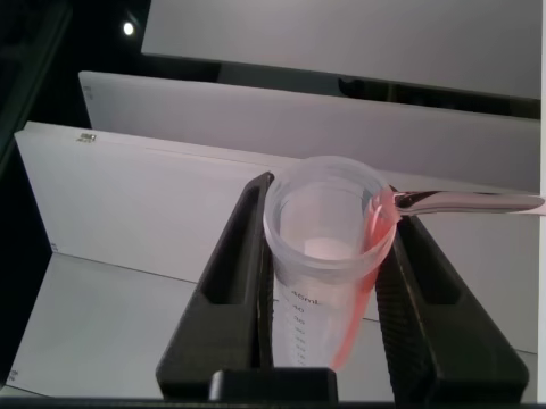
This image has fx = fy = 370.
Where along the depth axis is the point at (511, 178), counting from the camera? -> 95.7 cm
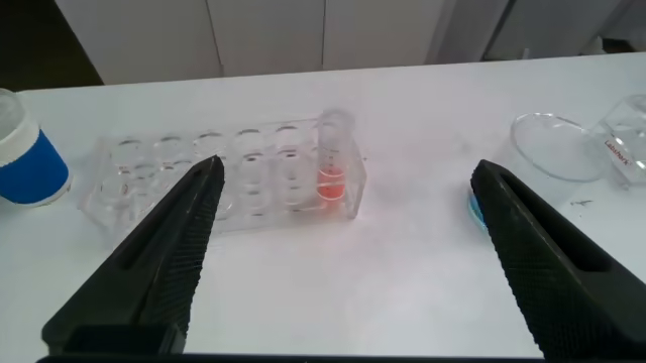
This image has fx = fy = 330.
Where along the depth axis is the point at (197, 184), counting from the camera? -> 10.1 cm
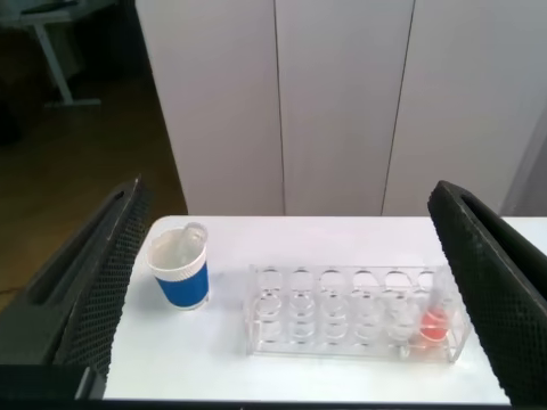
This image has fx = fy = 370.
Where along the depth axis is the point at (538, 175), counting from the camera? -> 127.1 cm
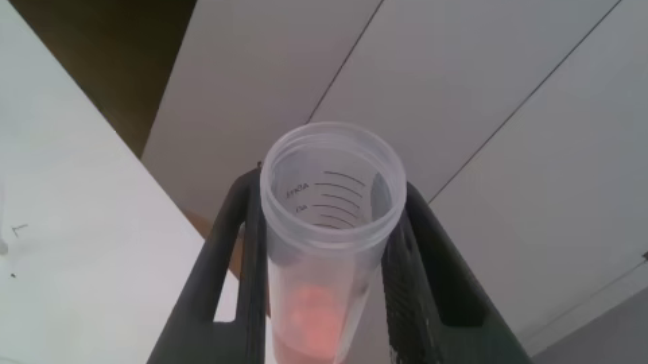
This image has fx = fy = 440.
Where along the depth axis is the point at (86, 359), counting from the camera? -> 29.6 cm
